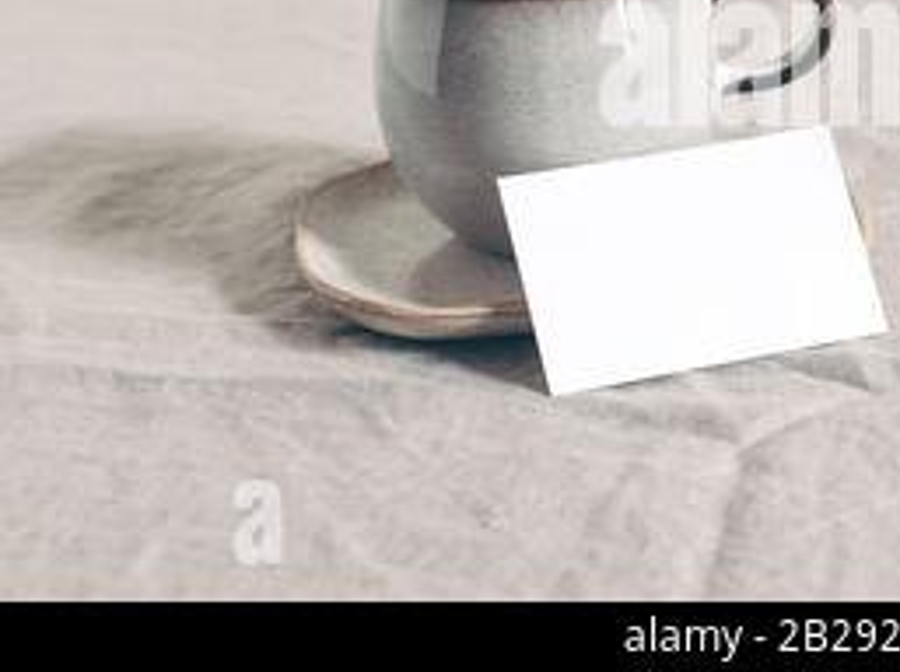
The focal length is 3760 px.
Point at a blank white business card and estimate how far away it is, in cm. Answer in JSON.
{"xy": [691, 257], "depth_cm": 93.0}
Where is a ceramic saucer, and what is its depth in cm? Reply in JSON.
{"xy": [407, 260], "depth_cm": 95.6}
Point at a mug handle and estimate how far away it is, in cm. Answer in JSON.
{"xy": [807, 43], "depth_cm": 97.6}
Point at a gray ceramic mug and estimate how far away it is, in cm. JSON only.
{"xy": [541, 47], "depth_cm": 91.7}
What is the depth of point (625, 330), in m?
0.92
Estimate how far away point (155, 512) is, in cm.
87.5
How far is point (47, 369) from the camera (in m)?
0.94
